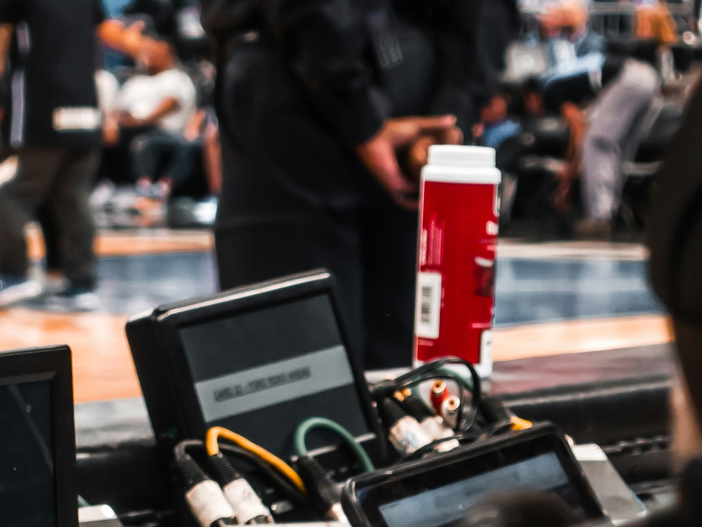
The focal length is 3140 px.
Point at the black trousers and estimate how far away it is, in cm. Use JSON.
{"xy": [311, 208], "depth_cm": 385.0}
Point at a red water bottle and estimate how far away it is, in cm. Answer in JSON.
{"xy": [457, 256], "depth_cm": 301.1}
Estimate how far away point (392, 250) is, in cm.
396.0
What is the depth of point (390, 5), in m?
3.90
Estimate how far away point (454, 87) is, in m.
4.02
